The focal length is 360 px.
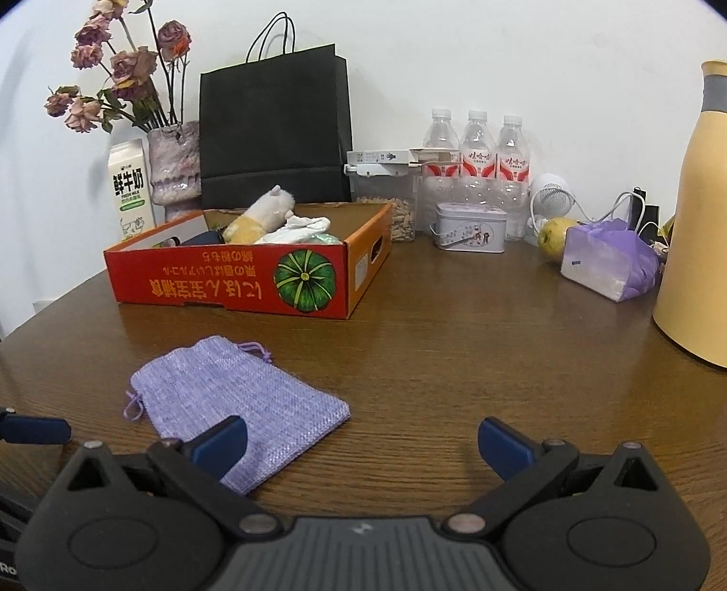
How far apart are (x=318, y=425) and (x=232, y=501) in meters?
0.133

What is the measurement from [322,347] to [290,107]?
0.404m

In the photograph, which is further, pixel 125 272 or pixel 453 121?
pixel 453 121

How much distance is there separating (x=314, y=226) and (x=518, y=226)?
386mm

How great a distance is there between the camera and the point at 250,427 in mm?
187

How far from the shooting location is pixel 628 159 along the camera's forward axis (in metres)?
0.516

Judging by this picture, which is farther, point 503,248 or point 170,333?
point 503,248

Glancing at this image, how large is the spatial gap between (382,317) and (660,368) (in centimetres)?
26.5

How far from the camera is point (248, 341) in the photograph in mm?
290

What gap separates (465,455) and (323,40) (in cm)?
67.9

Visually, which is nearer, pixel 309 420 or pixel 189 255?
pixel 309 420

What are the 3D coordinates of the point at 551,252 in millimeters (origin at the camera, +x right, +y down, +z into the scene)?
(266, -66, 453)

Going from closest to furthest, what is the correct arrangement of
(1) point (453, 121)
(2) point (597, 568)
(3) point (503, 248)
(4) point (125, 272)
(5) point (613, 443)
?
(2) point (597, 568), (5) point (613, 443), (4) point (125, 272), (3) point (503, 248), (1) point (453, 121)

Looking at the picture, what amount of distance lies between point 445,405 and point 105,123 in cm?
69.8

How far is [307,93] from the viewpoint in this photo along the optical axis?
0.473 m

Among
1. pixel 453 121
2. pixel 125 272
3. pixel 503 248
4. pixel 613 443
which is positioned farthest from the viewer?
pixel 453 121

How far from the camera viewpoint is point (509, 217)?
56.5cm

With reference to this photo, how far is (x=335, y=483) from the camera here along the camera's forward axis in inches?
6.22

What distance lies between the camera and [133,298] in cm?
37.6

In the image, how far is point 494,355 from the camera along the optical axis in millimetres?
260

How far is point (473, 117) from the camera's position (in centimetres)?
53.1

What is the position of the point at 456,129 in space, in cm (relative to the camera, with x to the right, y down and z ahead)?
(16.2, -29.8, 56.7)

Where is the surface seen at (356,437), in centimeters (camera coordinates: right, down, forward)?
(-0.4, 7.9, 18.8)
